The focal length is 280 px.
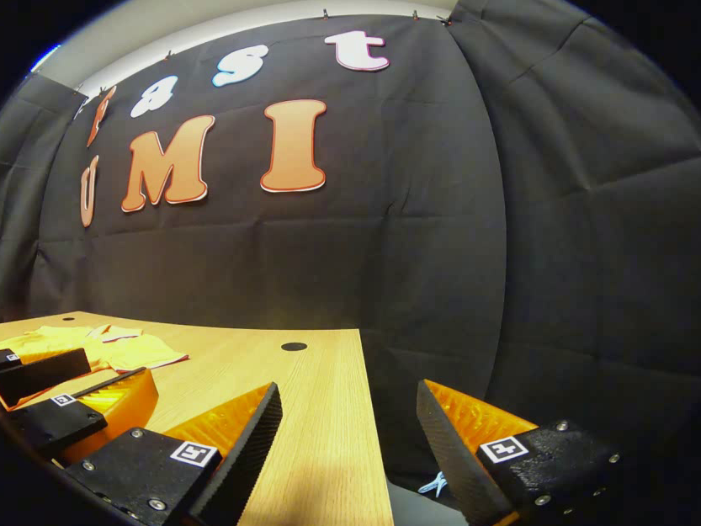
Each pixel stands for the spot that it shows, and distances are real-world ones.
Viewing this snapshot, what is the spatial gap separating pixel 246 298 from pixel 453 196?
0.597 meters

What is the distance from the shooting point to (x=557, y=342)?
1.396ft

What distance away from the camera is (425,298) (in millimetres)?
648

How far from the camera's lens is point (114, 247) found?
632mm

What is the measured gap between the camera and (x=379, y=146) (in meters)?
0.628

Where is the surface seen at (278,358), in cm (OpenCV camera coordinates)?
(-13.0, 19.7, 45.7)

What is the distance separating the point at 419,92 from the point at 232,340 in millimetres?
879

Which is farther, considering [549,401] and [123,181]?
[123,181]

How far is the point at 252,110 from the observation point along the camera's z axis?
60.3 centimetres

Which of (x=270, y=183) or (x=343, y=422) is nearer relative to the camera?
(x=343, y=422)

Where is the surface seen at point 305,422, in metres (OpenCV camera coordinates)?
(-0.047, 0.193, 0.243)

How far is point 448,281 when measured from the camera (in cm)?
62.2

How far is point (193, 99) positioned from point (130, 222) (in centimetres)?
47.8

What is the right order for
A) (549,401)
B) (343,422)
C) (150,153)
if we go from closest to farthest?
(343,422) → (549,401) → (150,153)

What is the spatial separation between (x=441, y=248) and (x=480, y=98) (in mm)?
511

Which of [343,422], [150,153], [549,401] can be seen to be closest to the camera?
[343,422]

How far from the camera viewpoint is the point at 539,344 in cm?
47.0

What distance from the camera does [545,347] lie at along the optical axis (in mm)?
452

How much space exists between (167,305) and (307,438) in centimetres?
67.1

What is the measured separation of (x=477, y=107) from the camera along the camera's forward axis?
0.569 m

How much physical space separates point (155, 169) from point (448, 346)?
1000mm

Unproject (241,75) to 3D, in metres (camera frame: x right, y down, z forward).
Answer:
(-0.327, -0.660, 0.592)

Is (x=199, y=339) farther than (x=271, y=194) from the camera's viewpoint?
No
